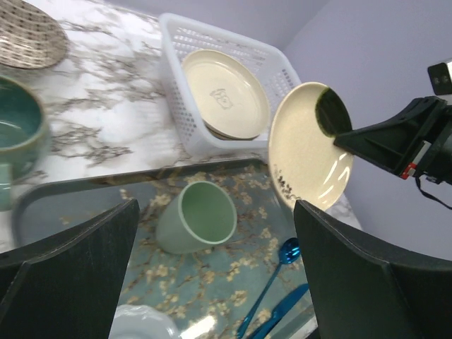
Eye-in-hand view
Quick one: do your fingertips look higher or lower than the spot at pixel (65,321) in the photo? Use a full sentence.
In the photo, the fingertips appear higher than the spot at pixel (65,321).
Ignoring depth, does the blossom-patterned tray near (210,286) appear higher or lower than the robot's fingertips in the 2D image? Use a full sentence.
The blossom-patterned tray near (210,286) is lower in the 2D image.
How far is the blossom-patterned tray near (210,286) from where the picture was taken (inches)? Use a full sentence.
Looking through the camera, the blossom-patterned tray is about 15.8 inches away.
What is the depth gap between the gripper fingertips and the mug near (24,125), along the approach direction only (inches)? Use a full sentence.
Moving straight along its axis, the tool tip reaches the level of the mug near (24,125) after 6.8 inches.
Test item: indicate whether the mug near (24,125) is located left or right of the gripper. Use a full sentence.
In this image, the mug near (24,125) sits on the gripper's left.
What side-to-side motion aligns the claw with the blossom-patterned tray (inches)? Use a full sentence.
I need to move sideways to line up with the blossom-patterned tray, and the move is 0.7 inches to the left.
